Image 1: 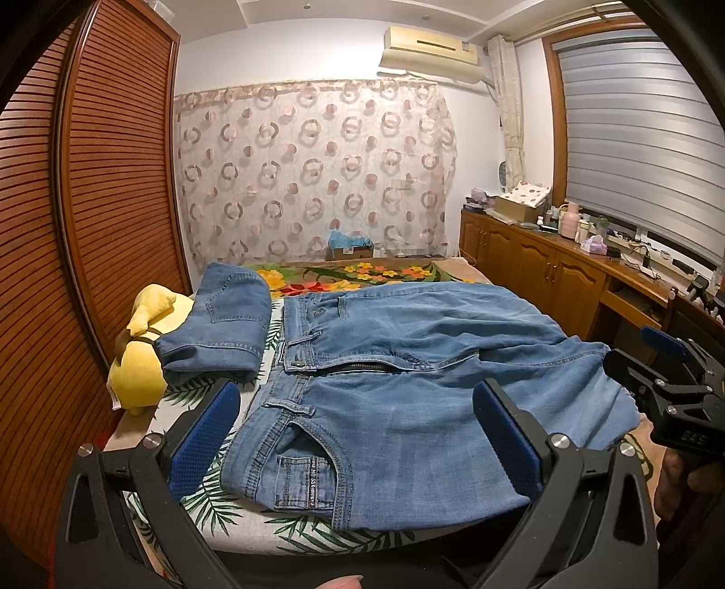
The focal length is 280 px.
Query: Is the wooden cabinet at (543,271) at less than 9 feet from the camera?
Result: Yes.
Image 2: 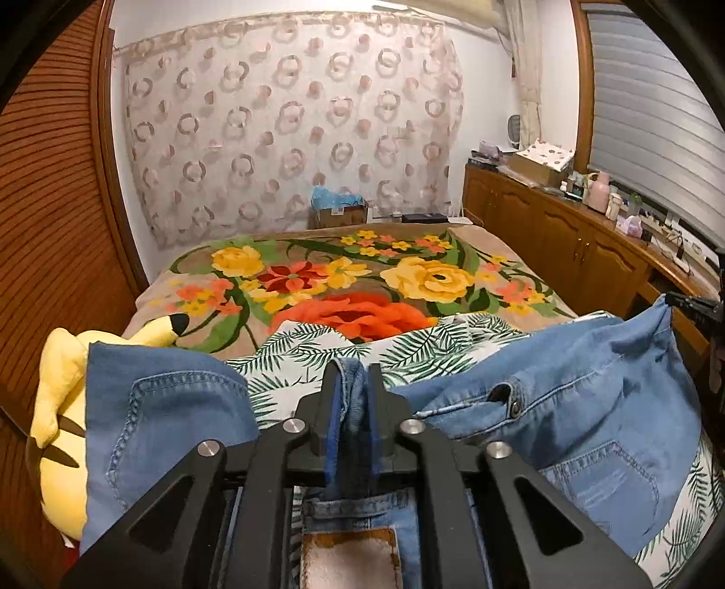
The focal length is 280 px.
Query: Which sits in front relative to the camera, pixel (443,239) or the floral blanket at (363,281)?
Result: The floral blanket at (363,281).
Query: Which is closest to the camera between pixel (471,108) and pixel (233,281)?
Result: Pixel (233,281).
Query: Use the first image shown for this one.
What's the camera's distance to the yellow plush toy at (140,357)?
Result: Roughly 1.5 feet.
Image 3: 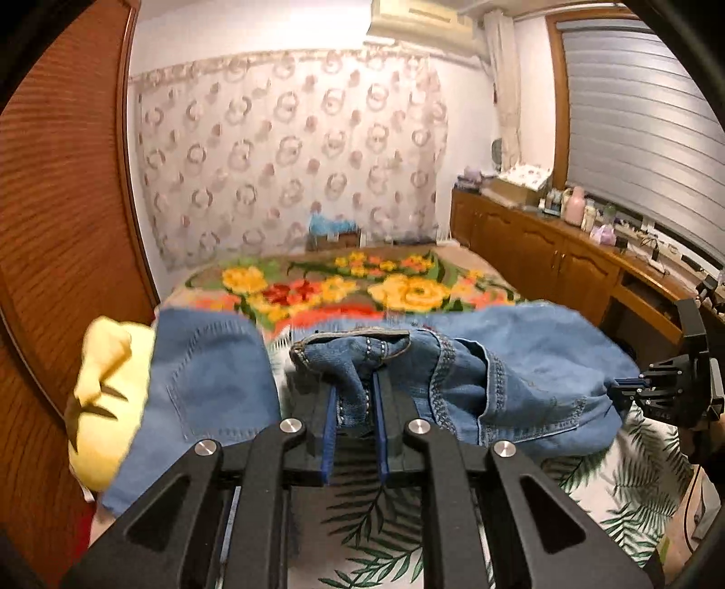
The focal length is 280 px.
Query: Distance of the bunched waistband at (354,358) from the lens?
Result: Roughly 0.4 feet.
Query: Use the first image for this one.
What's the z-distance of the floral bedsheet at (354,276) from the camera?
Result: Roughly 4.5 feet.
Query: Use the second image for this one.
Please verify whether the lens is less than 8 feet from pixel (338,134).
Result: Yes.
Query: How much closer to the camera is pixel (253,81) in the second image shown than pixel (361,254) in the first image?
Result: 2.8 feet.
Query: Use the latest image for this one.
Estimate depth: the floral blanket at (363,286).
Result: Roughly 3.4 feet.
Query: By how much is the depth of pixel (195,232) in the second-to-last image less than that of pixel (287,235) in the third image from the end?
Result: 1.7 feet.
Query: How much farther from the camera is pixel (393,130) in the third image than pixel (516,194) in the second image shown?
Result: 0.9 feet.
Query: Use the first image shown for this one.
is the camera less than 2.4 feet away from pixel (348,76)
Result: No.
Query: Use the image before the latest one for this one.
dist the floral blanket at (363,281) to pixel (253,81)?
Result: Roughly 4.7 feet.
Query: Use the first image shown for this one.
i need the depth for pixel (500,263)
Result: Roughly 6.0 feet.
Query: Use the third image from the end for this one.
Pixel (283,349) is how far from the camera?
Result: Roughly 1.3 feet.
